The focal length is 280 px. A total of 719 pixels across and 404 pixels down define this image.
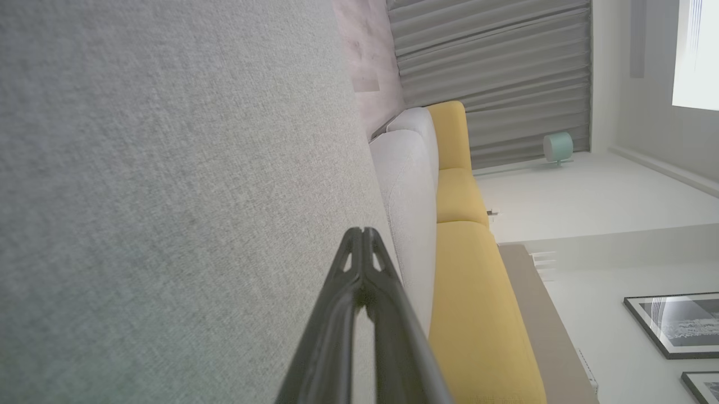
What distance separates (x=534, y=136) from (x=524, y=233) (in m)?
1.792

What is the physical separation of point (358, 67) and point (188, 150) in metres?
1.809

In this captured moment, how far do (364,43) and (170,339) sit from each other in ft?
7.290

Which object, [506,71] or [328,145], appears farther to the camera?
[506,71]

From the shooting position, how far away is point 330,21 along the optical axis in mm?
324

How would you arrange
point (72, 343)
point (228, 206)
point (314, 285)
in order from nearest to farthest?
point (72, 343) < point (228, 206) < point (314, 285)

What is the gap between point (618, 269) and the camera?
1.745 metres

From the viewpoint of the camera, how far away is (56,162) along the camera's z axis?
0.084 metres

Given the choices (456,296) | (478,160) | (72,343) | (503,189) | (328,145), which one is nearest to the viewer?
(72,343)

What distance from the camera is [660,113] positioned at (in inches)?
90.13

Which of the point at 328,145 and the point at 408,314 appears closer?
the point at 408,314

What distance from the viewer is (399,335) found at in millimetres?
64

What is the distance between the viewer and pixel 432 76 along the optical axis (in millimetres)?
3182

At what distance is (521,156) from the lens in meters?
3.273

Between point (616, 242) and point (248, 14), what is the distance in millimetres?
2287

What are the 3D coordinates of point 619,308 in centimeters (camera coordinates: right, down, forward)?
(147.3, 53.2, 149.6)

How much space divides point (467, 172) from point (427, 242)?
184.4 cm

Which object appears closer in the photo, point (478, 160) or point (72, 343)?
point (72, 343)

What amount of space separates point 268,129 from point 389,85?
8.870 ft

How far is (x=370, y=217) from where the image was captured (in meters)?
0.340

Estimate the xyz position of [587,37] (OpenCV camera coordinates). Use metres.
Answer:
(2.290, -1.791, 2.635)

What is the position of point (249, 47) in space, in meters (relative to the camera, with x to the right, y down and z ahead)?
(-0.070, -0.106, 0.171)

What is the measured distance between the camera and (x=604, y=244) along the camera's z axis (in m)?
1.704
